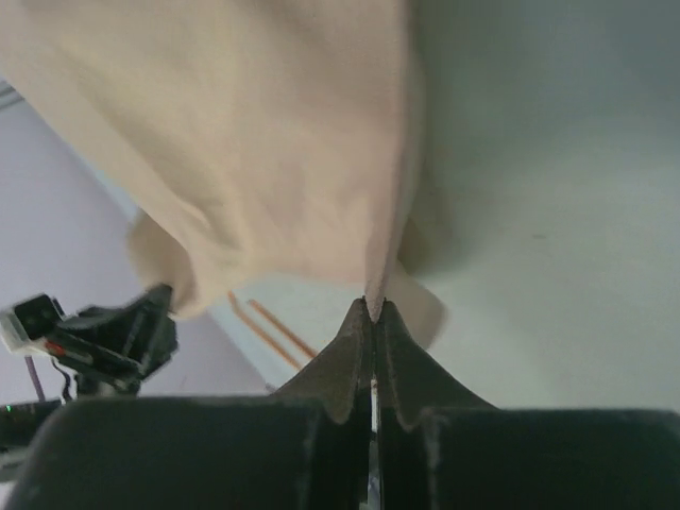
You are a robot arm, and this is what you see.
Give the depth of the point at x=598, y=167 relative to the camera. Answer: around 4.5 in
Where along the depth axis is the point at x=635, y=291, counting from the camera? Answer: around 5.1 in
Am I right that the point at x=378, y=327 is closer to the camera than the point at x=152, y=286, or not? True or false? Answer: true
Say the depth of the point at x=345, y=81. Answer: around 6.3 in
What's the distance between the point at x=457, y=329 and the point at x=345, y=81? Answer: around 5.1 in
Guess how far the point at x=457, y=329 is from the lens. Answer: around 8.8 in
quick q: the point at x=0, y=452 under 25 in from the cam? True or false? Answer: true
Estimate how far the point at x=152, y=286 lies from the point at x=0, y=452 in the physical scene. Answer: around 8.1 in
